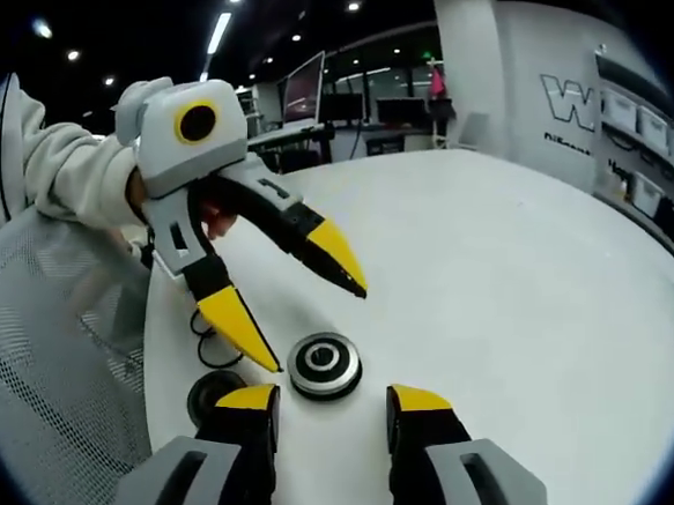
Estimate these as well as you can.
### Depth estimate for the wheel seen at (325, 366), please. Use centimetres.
The wheel seen at (325, 366) sits about 12.0 cm away.

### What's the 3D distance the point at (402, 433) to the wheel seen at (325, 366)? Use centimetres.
It's about 6.6 cm.

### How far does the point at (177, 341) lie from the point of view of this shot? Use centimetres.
Approximately 16.2 cm.

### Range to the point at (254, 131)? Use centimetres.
Depth: 375.5 cm.

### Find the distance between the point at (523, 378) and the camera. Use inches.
Approximately 4.4 in.

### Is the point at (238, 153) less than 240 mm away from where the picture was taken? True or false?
True.

